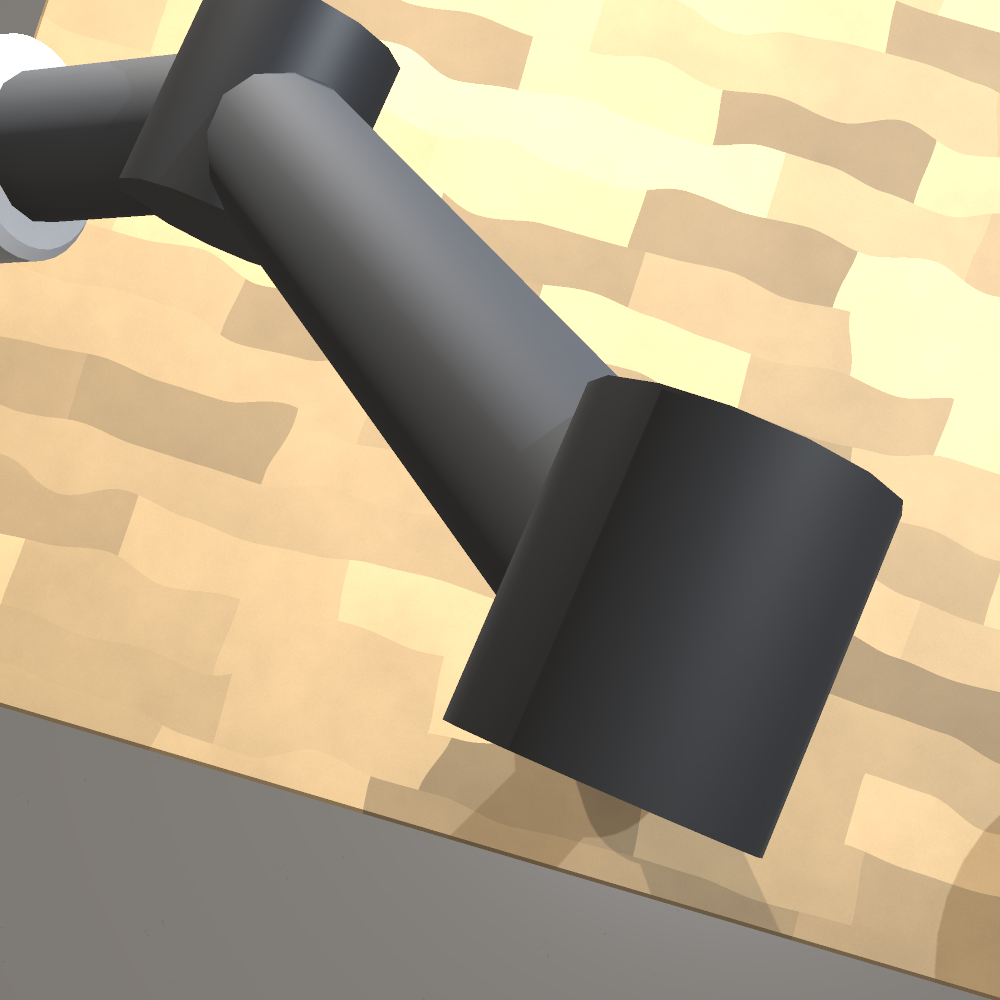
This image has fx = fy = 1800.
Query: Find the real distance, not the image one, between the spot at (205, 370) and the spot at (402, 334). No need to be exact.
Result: 55 cm.
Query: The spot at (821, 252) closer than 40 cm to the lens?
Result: No.
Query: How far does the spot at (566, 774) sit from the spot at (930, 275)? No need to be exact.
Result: 67 cm.
